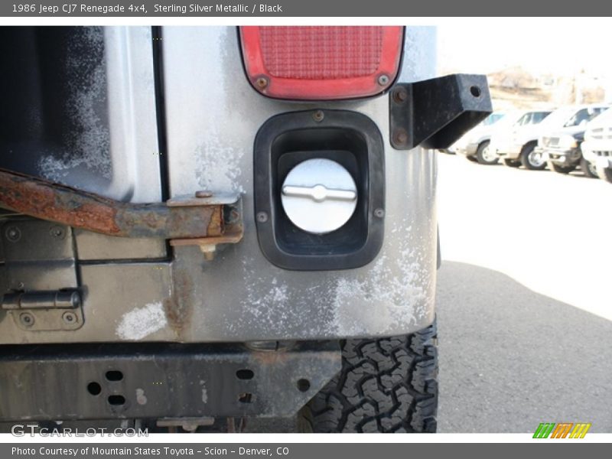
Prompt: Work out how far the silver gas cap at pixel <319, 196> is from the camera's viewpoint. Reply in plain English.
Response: The silver gas cap at pixel <319, 196> is at a depth of 78.9 cm.

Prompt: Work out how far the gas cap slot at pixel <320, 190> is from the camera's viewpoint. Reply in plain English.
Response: The gas cap slot at pixel <320, 190> is at a depth of 78.9 cm.

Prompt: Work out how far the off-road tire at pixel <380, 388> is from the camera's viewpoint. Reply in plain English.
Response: The off-road tire at pixel <380, 388> is at a depth of 96.2 cm.

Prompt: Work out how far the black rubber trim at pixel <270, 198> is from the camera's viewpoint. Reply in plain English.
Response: The black rubber trim at pixel <270, 198> is at a depth of 79.6 cm.

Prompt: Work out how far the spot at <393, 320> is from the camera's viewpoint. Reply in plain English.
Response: The spot at <393, 320> is at a depth of 82.6 cm.

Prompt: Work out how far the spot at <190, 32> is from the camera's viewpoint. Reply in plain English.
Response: The spot at <190, 32> is at a depth of 79.0 cm.

